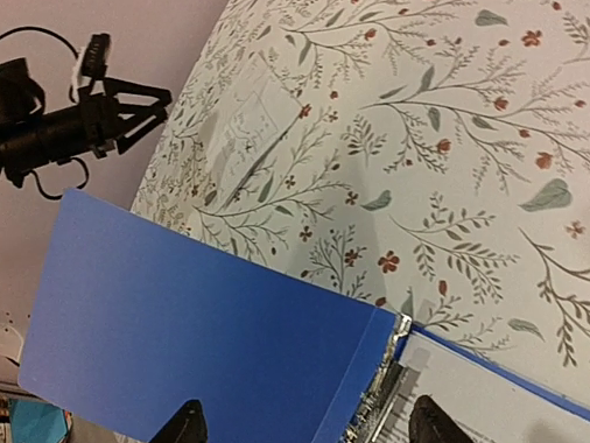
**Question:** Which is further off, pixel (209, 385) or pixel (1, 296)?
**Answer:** pixel (1, 296)

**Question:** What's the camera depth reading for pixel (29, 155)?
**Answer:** 366 mm

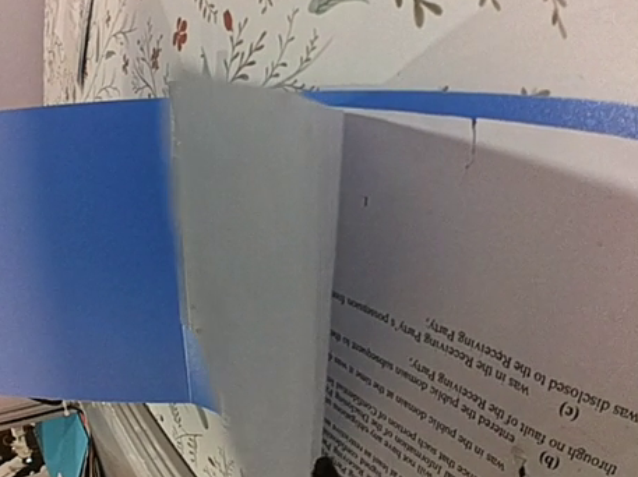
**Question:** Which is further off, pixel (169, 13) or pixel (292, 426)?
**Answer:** pixel (169, 13)

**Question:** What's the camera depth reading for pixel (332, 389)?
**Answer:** 149 mm

